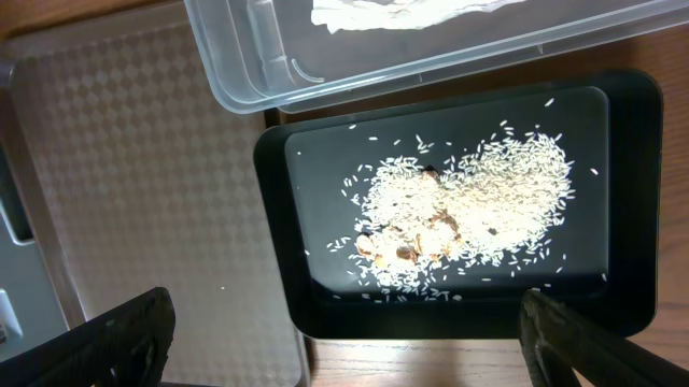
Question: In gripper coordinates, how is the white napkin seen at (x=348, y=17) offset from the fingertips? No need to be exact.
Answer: right 0cm, then up 8cm, then forward 20cm

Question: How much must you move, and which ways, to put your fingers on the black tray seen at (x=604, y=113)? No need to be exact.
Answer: right 19cm, then up 2cm, then forward 18cm

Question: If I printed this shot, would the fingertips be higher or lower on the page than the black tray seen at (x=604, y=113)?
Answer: lower

